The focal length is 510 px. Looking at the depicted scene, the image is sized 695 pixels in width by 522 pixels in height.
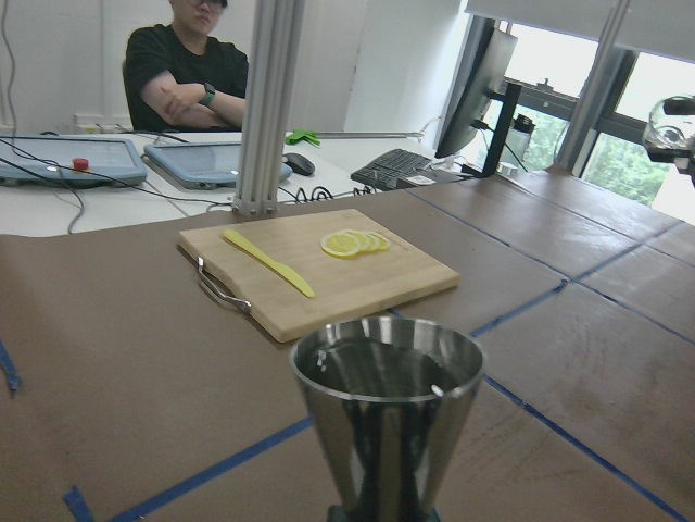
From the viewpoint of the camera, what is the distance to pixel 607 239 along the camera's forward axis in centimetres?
129.9

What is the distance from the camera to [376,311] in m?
0.697

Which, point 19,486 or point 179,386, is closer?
point 19,486

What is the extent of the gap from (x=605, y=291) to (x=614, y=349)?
23.9 cm

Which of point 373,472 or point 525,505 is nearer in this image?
point 373,472

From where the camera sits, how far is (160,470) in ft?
1.352

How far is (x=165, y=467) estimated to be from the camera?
415 mm

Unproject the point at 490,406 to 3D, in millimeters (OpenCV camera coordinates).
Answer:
(162, 161, 574)

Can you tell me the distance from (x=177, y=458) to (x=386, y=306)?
14.21 inches

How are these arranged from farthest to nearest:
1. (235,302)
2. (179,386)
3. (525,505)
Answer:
1. (235,302)
2. (179,386)
3. (525,505)

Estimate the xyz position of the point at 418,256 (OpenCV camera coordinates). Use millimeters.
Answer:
(124, -14, 888)

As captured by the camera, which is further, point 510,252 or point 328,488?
point 510,252

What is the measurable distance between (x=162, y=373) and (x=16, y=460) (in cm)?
15.0

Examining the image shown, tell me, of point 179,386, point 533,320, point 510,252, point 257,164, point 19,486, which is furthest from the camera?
point 510,252

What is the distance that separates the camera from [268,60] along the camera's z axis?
2.544ft

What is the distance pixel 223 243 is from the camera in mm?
774

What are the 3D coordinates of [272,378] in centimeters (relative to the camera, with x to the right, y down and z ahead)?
(-8.2, 12.4, 54.7)

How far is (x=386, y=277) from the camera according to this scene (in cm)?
78.4

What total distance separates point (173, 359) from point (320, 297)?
0.712 feet

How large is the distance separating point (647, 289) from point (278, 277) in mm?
774

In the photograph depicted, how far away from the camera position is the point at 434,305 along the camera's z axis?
2.498ft

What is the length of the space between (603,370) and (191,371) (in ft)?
1.784

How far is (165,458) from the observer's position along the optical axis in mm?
423
